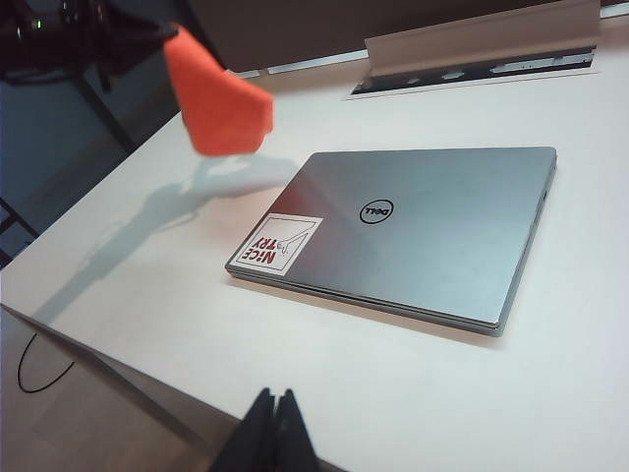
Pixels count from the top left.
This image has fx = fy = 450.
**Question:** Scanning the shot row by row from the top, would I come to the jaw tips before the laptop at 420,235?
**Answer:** No.

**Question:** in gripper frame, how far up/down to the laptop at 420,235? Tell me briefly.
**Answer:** Shift 15.5 cm down.

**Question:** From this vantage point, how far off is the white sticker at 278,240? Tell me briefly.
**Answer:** It's about 53.8 cm away.

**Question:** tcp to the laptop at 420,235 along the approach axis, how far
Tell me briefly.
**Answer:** Roughly 32.4 cm.

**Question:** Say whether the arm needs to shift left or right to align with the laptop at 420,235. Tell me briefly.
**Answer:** Right, as far as I can tell.

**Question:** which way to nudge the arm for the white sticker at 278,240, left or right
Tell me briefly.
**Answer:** My answer: left.

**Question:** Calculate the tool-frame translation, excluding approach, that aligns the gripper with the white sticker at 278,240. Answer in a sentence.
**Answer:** The gripper should go 4.9 cm to the left and 20.5 cm down.

